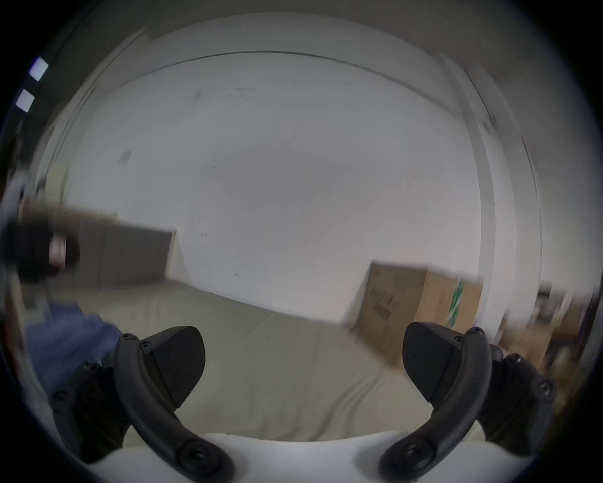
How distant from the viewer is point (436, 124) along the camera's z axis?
1317 millimetres

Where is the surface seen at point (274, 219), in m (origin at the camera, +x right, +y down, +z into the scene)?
(-0.189, -0.154, 1.230)

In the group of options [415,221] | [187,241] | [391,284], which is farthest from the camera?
[415,221]

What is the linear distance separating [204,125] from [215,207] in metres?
0.83

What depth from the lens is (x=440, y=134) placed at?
131.7 cm

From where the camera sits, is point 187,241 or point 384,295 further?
point 187,241

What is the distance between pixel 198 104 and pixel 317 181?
1491mm

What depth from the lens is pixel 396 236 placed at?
1.27m

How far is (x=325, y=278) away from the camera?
1.23m

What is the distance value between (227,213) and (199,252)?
0.35m

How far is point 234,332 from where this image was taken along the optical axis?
70.2 centimetres

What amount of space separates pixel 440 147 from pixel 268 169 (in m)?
1.74

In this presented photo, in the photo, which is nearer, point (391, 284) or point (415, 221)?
point (391, 284)

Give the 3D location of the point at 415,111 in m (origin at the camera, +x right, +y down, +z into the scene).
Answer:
(1.230, -1.399, 1.321)

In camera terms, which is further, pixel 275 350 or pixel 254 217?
pixel 254 217

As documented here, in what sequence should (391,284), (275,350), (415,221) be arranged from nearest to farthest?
(275,350), (391,284), (415,221)

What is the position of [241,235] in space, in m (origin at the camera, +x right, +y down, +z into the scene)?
(-0.415, -0.043, 1.208)

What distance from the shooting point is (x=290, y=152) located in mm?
1267

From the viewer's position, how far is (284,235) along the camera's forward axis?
1.23 metres

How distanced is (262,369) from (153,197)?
5.140 ft

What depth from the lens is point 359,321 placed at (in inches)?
46.04

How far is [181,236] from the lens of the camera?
3.857 ft

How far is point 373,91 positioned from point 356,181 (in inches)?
45.81
